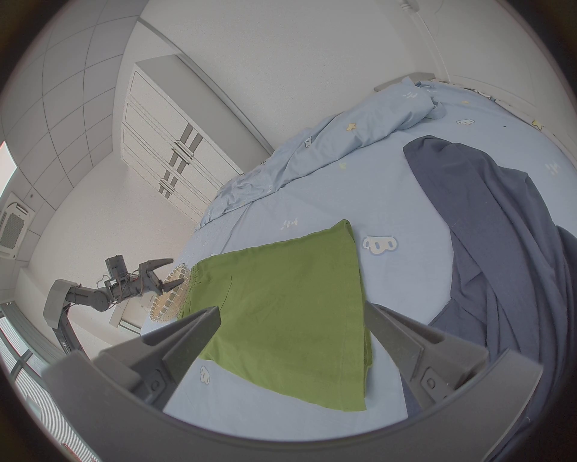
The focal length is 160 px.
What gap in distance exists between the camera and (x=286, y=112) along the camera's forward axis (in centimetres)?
122.8

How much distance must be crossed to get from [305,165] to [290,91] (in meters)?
1.119

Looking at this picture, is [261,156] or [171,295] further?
[261,156]

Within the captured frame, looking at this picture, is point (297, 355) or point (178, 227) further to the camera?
point (178, 227)

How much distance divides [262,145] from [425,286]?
177.7 cm

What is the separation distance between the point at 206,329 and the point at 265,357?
0.141 metres

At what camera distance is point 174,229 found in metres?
2.363

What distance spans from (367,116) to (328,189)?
0.930ft

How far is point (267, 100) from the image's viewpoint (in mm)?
1167

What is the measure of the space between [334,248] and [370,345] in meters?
0.151

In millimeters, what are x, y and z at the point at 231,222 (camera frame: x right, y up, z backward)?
(-267, 44, -711)

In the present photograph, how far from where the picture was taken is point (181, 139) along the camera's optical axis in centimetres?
112.0

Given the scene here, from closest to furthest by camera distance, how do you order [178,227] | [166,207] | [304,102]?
[304,102]
[166,207]
[178,227]

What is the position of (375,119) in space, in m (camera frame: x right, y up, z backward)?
(0.256, 0.326, -0.358)

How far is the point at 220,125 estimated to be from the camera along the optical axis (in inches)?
45.81

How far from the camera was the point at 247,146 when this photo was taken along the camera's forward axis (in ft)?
4.529

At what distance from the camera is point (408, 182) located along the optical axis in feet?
0.773

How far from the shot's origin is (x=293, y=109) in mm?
1183

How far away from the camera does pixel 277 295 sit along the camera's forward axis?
9.74 inches

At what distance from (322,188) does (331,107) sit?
1.193 meters

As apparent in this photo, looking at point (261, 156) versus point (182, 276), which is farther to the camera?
point (261, 156)

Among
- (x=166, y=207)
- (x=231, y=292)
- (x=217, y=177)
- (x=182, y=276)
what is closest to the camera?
(x=231, y=292)

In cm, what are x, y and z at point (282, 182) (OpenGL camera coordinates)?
(-1.9, 18.3, -56.5)
